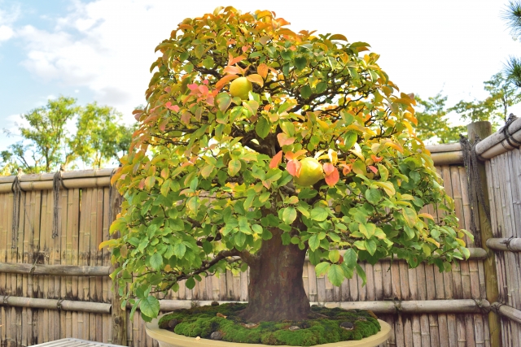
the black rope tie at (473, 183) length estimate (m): 0.45
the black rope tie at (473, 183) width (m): 0.06
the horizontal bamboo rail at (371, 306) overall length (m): 1.48
